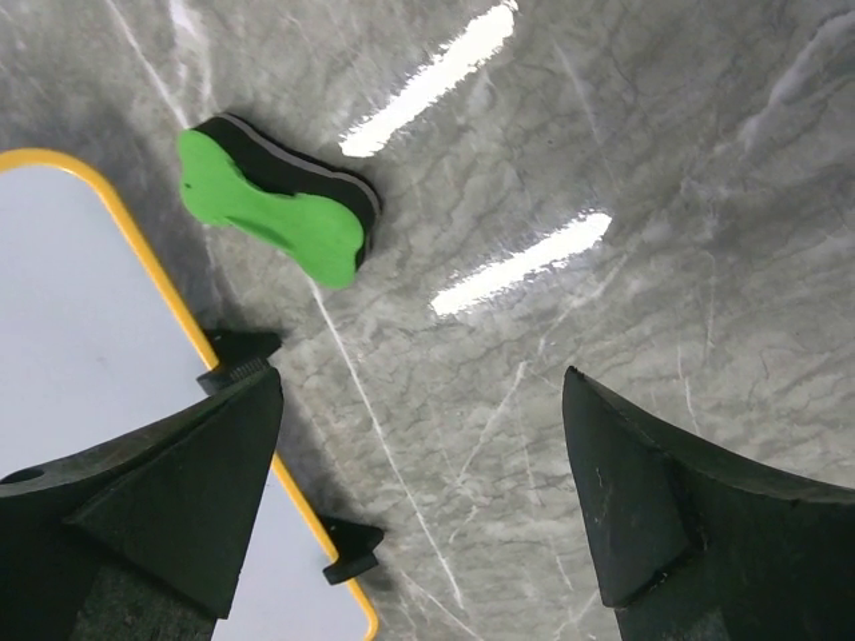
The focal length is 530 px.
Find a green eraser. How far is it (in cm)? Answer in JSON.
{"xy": [315, 210], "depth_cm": 17.3}
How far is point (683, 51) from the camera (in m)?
0.129
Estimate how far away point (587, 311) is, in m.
0.182
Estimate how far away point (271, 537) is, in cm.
28.3
